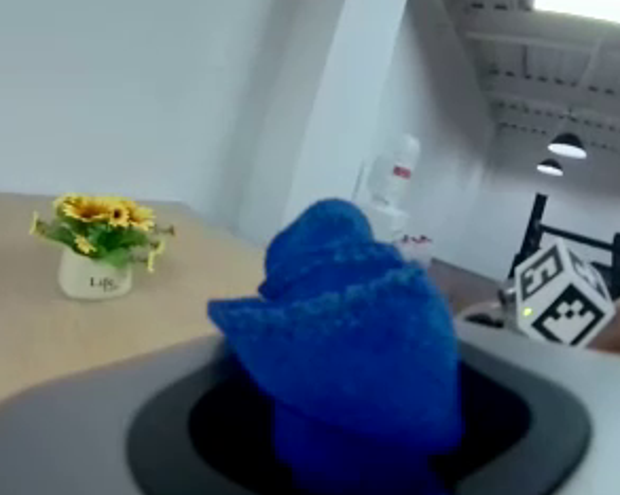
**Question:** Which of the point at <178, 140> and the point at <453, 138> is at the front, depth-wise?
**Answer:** The point at <178, 140>

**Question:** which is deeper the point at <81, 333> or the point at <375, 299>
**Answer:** The point at <81, 333>

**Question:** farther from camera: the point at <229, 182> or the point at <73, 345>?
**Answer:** The point at <229, 182>

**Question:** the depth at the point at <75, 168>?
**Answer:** 0.800 m

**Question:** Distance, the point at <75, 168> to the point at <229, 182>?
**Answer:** 0.573 m

